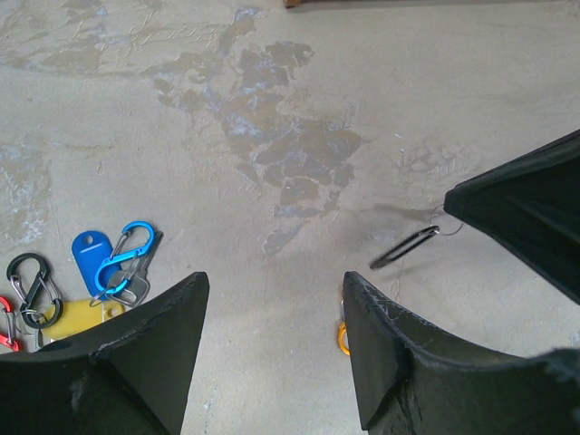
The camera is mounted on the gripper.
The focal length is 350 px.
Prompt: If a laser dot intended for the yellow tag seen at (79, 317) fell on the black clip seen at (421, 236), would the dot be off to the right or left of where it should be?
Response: right

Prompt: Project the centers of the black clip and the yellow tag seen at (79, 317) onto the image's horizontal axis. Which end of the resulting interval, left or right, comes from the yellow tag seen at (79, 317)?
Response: left

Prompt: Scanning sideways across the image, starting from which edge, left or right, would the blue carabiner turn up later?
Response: right

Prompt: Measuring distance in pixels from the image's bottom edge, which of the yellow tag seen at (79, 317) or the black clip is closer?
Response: the yellow tag

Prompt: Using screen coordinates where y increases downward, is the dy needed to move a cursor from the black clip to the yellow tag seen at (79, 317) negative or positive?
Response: positive

